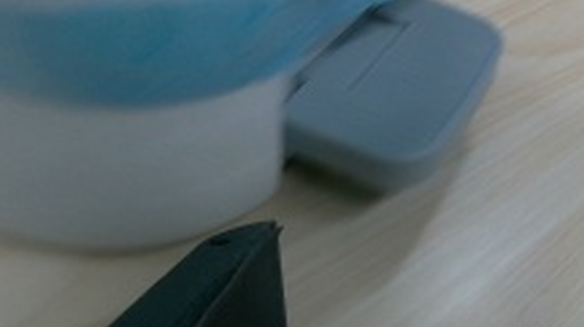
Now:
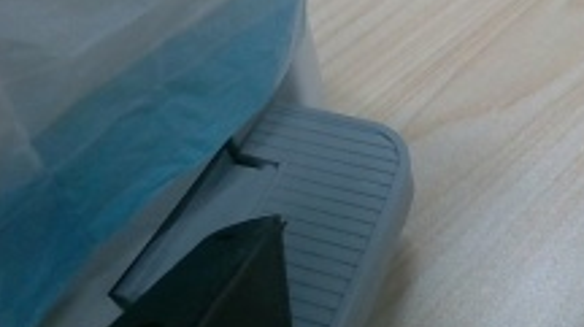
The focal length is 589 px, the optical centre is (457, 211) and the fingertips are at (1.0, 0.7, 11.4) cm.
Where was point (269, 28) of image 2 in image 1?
out of view
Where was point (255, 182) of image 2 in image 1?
[387, 35]
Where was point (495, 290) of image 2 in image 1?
[526, 170]
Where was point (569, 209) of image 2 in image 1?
out of view
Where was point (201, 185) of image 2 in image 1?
[353, 27]
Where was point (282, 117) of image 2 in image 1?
[415, 1]
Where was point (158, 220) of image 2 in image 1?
[331, 38]
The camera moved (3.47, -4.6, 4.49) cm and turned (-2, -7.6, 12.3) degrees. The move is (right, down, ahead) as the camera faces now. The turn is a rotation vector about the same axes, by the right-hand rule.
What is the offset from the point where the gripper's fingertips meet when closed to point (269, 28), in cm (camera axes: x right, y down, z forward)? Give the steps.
Match in image 1: out of view, so can't triangulate
Depth ≈ 9.5 cm
Right of the camera = (x − centre x) × depth / focal length = (269 − 457) × 9.5 / 589 = -3.0 cm
Down from the camera = (y − centre y) × depth / focal length = (28 − 211) × 9.5 / 589 = -3.0 cm
Offset = (right, down, depth) − fingertips = (-3.0, -3.0, 9.5) − (1.0, 0.7, 11.4) = (-4.0, -3.7, -1.9) cm
Would closing now pinch that exact spot? no
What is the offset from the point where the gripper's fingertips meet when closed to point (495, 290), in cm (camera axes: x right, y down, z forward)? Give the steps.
Match in image 1: (526, 170)
Lens distortion: small
Corrected for the turn = (526, 170) rotated by (2, 7.6, -12.3) degrees = (594, 126)
Disparity in y = 126 − 290 = -164 px
Pixels from centre = 126 − 211 = -85 px
Depth = (focal length × move down − pixels from centre × move ahead) / disparity = (589 × (-4.6) − (-85) × 4.49) / (-164) = (-2709.4 − (-381.65)) / (-164) = -2327.75 / (-164) = 14.2 cm
Right of the camera = (x − centre x) × depth / focal length = (495 − 457) × 14.2 / 589 = 0.9 cm
Down from the camera = (y − centre y) × depth / focal length = (290 − 211) × 14.2 / 589 = 1.9 cm
Offset = (right, down, depth) − fingertips = (0.9, 1.9, 14.2) − (1.0, 0.7, 11.4) = (-0.1, 1.2, 2.8) cm
Would closing now pinch that exact spot? no
